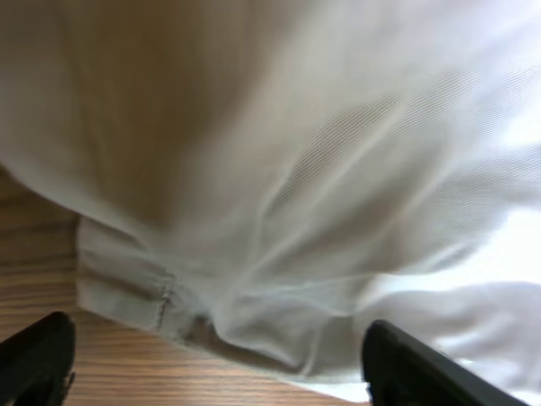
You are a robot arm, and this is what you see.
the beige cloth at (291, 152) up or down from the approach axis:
up
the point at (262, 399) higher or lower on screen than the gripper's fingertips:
lower
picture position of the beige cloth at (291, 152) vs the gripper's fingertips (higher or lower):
higher
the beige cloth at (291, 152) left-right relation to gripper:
right
